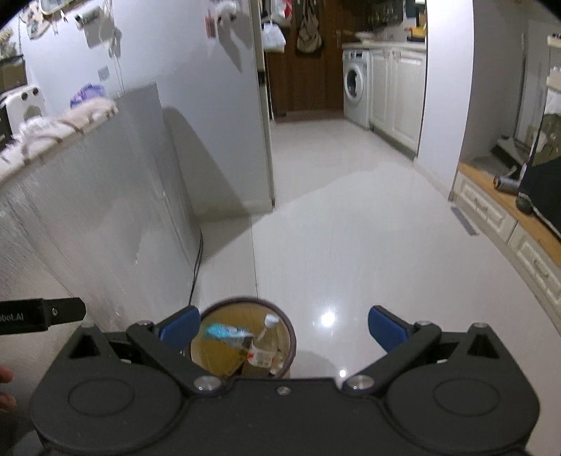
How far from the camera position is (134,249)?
0.571 meters

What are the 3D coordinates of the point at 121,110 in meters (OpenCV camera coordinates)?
(-0.433, -0.348, 0.517)

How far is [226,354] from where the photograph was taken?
0.680 metres

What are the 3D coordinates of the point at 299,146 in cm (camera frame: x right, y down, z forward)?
(10.7, -81.7, 208.3)

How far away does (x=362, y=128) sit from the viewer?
2430 mm

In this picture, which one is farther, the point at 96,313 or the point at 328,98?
the point at 328,98

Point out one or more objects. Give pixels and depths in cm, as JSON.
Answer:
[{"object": "bottle", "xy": [263, 344], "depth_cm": 57.7}]

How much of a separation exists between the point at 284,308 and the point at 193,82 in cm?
97.2

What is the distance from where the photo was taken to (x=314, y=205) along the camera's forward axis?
1376 mm

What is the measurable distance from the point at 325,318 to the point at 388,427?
0.854 m

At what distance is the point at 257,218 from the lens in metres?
1.318

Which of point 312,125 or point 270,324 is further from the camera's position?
point 312,125

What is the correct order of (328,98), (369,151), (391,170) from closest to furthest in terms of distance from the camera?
(391,170) < (369,151) < (328,98)

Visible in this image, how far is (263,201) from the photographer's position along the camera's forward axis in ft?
4.328

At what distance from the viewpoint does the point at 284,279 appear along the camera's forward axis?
100.4 centimetres

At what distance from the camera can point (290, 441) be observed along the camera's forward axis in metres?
0.039

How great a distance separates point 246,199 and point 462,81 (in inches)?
53.36

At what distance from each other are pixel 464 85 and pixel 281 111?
2324mm
